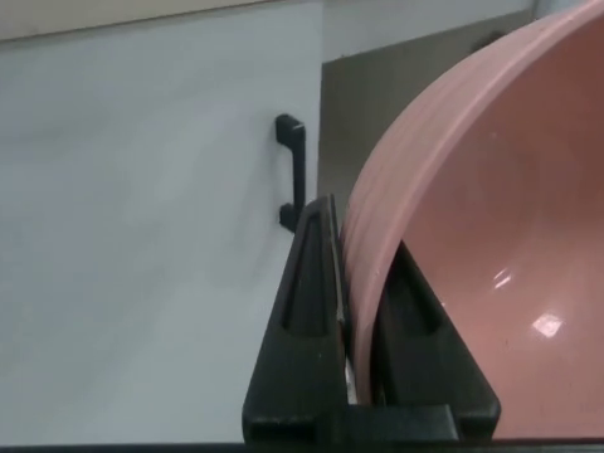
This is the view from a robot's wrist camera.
further back: the point at column 457, row 20 or the point at column 290, row 137 ... The point at column 457, row 20.
depth reading for the point at column 199, row 194 ... 273 millimeters.
the point at column 206, row 311 depth from viewpoint ... 343 millimeters.
